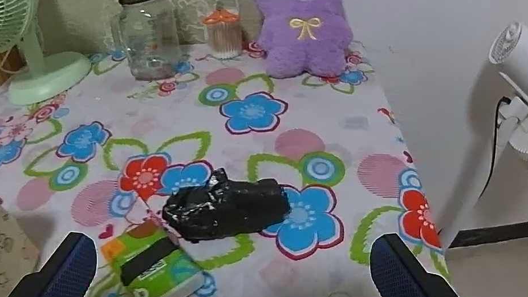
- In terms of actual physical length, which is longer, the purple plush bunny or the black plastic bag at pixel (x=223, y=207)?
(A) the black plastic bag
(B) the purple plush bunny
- B
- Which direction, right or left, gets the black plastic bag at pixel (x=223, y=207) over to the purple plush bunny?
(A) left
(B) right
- B
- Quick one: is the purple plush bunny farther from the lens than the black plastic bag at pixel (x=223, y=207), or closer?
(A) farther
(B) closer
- A
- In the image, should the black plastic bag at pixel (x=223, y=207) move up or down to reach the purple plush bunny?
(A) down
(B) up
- B
